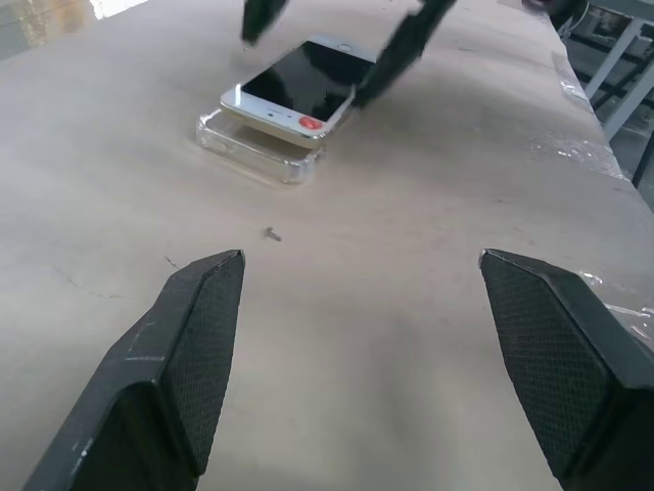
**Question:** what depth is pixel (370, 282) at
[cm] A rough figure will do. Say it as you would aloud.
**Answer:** Fourteen centimetres

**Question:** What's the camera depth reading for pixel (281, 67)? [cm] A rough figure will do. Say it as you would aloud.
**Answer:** Twenty-two centimetres

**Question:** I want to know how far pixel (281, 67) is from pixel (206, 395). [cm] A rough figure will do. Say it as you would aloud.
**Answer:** Nineteen centimetres

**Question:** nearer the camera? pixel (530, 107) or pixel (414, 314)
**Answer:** Pixel (414, 314)

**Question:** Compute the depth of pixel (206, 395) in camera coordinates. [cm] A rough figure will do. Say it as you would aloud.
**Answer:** Seven centimetres

